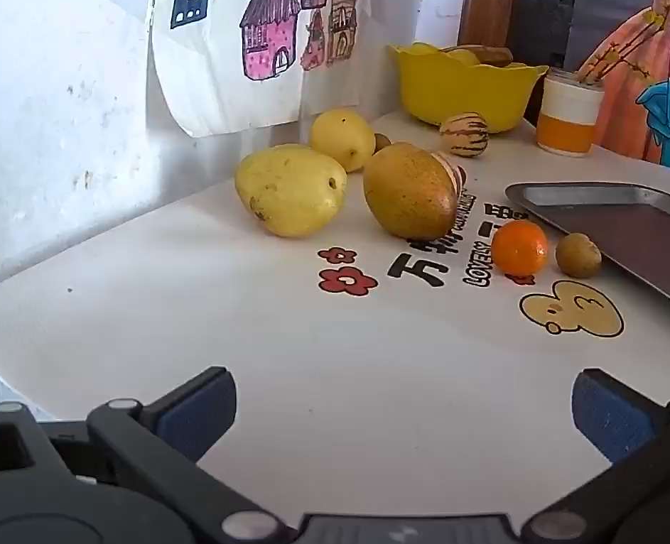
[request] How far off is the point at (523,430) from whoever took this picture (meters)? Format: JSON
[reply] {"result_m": 0.185}
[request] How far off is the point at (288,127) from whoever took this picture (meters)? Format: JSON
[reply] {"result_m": 0.469}
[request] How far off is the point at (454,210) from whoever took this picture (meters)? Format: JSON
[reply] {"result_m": 0.321}
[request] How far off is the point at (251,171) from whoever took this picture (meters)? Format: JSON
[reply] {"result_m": 0.307}
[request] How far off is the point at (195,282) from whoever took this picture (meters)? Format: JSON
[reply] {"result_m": 0.256}
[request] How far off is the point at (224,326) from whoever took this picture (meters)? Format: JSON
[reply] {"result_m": 0.229}
